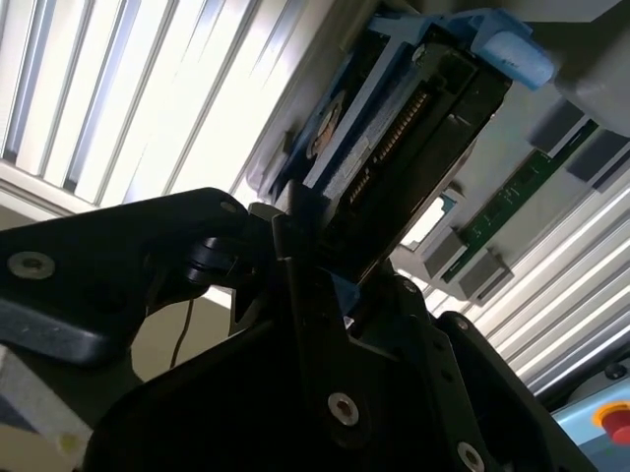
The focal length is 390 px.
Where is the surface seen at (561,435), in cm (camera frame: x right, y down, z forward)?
(5.5, 4.5, 8.6)

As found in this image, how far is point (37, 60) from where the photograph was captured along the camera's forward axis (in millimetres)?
234

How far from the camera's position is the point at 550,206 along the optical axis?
0.28 m

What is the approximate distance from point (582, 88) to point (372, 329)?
9.2cm

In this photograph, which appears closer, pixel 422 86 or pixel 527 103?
pixel 422 86

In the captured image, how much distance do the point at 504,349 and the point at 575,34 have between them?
1.017 ft

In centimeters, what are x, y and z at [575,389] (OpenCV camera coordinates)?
(25.2, 14.9, 37.2)

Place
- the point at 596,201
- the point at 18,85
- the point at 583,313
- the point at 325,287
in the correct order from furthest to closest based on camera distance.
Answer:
the point at 583,313 > the point at 596,201 > the point at 18,85 > the point at 325,287

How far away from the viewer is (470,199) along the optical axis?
272 millimetres

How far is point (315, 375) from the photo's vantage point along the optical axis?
0.07m

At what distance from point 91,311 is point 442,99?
0.293 feet

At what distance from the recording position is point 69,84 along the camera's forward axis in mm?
241

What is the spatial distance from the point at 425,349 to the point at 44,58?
27.3 centimetres

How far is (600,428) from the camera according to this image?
13.77 inches

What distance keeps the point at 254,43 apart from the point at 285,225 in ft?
0.53

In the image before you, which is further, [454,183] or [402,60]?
[454,183]

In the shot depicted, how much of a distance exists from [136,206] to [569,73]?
0.13 meters

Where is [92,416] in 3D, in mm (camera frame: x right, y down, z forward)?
(-33, 27, 57)

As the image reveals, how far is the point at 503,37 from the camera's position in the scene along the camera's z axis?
0.297 ft

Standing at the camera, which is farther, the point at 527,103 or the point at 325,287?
the point at 527,103

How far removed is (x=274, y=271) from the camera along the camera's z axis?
3.76 inches

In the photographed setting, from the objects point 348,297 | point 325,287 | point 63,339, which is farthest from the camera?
point 348,297

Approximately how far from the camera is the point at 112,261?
7.5 cm
